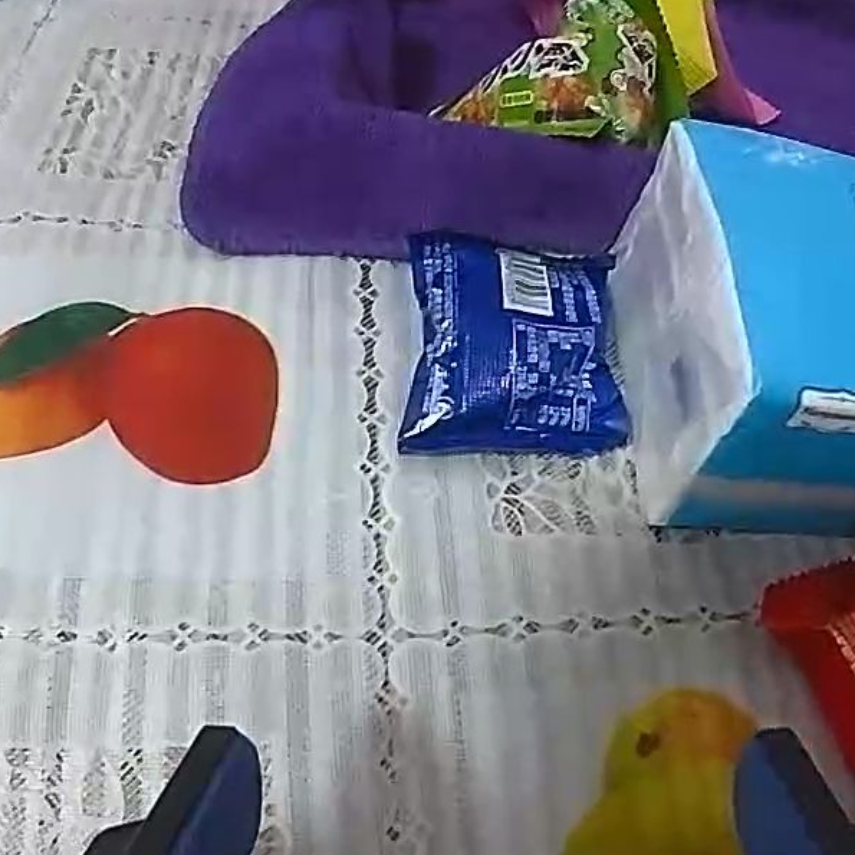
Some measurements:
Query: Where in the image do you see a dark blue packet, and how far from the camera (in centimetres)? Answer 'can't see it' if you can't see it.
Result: x=512, y=352, 19.7 centimeters
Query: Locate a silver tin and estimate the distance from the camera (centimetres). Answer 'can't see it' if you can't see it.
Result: can't see it
